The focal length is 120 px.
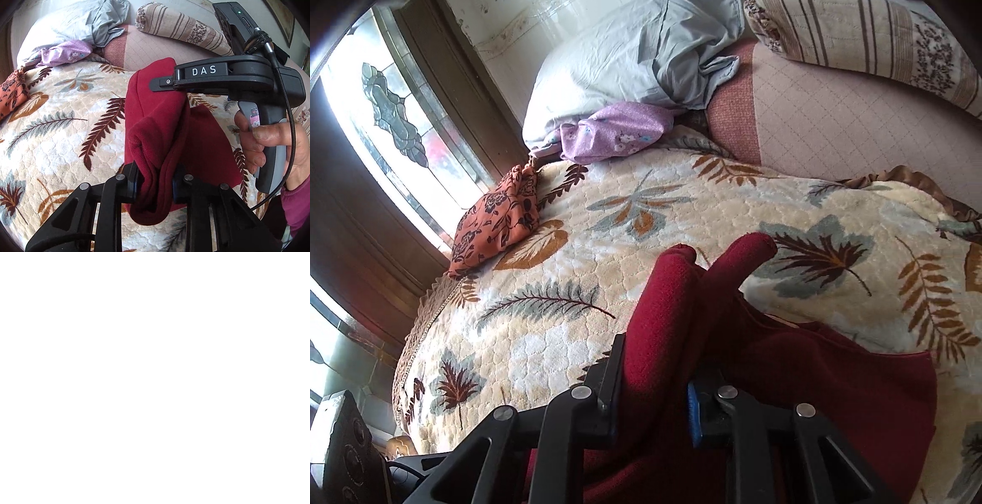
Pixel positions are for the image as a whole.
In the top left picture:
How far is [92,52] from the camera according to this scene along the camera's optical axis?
41.6 cm

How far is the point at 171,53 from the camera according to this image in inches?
19.42

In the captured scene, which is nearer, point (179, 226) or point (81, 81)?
point (179, 226)

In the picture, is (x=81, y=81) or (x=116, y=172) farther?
(x=81, y=81)

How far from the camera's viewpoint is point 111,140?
238mm

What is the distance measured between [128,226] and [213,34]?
666 millimetres

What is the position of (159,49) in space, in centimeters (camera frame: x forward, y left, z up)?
(47.2, -2.6, 35.9)

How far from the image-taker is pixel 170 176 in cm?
8.4

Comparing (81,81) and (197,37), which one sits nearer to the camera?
(81,81)

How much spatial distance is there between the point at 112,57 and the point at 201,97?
1.405ft

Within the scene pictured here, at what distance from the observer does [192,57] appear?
0.530 m

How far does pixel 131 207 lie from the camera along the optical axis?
0.251 feet

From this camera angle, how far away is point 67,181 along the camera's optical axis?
0.499 ft

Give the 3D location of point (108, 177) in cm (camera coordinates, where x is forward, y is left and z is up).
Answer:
(18.6, 7.8, -8.9)

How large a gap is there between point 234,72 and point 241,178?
1.011 feet

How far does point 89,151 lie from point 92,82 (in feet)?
0.836

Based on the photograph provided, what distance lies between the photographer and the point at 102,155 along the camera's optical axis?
0.210m
